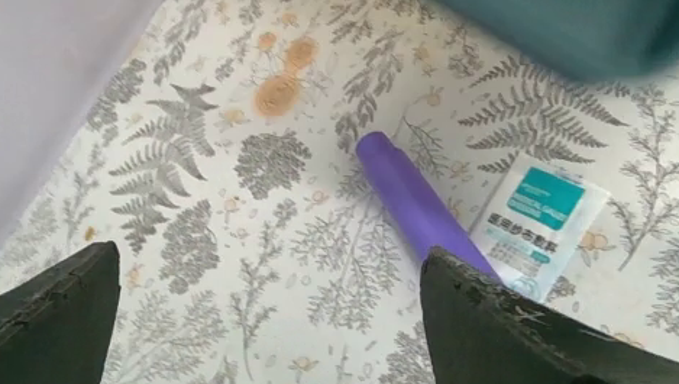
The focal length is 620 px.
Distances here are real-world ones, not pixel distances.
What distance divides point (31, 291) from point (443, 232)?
301 mm

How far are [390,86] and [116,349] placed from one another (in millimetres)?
287

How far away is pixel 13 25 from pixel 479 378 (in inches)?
20.00

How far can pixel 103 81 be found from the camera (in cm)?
57.9

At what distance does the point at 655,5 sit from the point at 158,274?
377mm

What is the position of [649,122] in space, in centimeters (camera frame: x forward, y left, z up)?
(39.9, -18.7, 4.3)

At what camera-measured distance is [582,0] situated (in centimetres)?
21.7

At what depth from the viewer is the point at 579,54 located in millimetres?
207

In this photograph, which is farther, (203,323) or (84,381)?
(203,323)

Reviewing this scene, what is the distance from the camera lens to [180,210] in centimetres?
49.0

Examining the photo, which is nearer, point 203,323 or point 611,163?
point 611,163

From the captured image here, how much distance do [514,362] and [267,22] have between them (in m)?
0.48

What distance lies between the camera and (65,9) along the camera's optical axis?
20.56 inches

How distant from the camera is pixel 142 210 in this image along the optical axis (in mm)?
503

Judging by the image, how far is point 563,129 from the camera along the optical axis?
0.41 meters

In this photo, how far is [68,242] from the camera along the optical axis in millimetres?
517

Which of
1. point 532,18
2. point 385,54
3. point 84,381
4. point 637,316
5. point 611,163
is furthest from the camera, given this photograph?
point 385,54

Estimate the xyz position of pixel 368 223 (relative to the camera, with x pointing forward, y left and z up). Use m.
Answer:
(0.434, -0.018, -0.022)

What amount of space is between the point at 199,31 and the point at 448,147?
265mm

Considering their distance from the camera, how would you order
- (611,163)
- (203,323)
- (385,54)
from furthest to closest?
(385,54) > (203,323) > (611,163)

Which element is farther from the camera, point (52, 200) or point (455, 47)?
point (52, 200)

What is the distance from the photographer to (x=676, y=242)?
369 millimetres

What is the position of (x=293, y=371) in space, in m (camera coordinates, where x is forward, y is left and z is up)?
(0.411, 0.032, -0.118)
